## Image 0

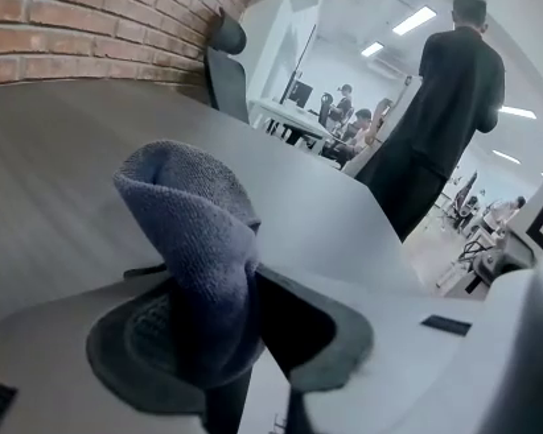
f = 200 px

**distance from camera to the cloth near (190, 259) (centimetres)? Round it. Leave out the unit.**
7

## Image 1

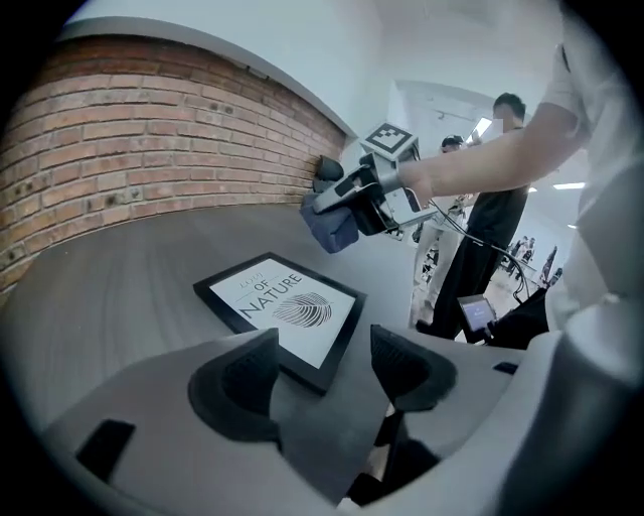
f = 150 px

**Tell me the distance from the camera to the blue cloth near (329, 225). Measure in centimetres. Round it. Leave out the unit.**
23

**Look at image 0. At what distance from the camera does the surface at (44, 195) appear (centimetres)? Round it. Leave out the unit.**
9

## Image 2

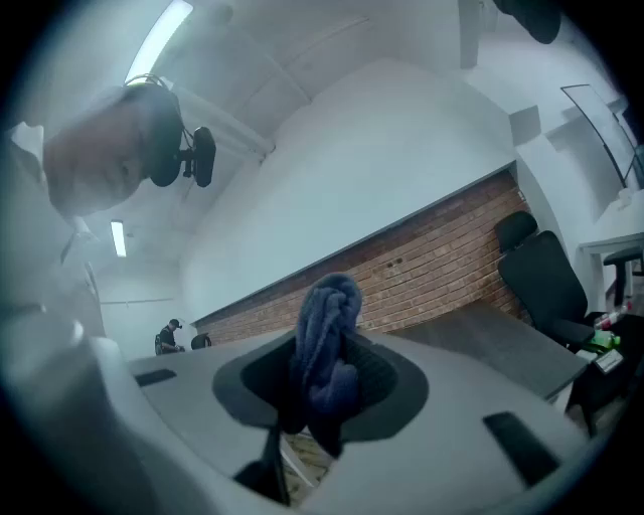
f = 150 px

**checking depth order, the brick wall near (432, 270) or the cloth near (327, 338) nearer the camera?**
cloth

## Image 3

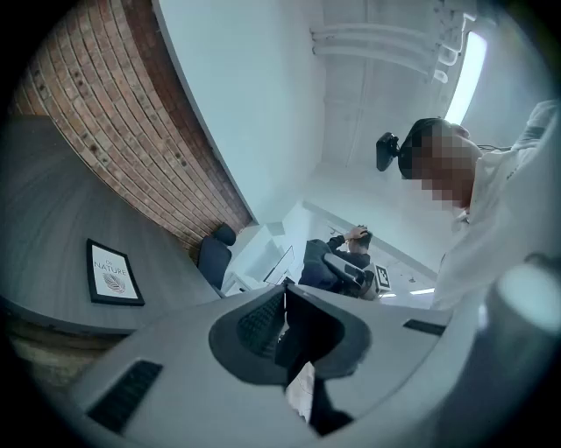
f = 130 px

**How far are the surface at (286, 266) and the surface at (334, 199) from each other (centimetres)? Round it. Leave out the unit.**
199

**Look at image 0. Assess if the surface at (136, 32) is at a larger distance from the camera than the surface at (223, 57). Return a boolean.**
false

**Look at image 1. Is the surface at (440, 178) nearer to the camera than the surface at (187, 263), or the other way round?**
surface at (440, 178)

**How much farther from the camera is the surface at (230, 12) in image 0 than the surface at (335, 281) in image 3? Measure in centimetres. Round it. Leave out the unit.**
40

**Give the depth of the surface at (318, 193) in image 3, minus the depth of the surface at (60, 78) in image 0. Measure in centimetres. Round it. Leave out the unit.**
169

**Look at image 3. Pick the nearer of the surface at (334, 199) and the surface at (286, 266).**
surface at (334, 199)

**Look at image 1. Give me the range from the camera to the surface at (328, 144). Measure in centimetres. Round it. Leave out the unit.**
106

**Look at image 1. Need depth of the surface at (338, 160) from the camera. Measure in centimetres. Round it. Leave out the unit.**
125

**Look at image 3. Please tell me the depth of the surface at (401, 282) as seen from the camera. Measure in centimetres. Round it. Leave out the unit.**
356

